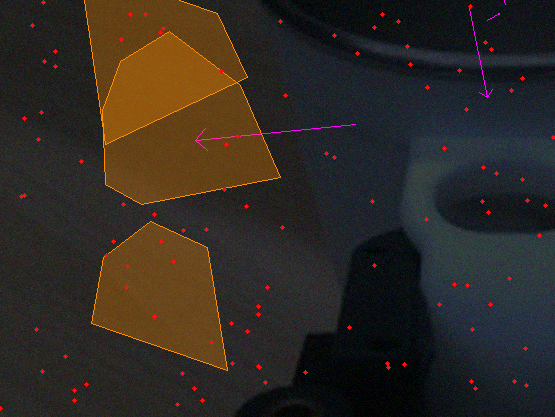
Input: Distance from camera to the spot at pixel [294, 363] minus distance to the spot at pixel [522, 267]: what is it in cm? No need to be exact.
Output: 12 cm.
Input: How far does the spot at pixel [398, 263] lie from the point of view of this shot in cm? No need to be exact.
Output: 9 cm.
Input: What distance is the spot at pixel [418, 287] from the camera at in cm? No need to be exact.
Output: 8 cm.
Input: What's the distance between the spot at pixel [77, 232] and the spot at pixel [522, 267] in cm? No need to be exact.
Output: 18 cm.
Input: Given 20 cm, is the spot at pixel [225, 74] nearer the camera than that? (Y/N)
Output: N.
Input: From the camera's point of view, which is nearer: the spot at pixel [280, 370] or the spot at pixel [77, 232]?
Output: The spot at pixel [280, 370].
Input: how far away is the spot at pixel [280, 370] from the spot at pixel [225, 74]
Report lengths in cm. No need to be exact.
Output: 12 cm.
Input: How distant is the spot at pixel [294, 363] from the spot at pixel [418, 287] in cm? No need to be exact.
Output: 12 cm.
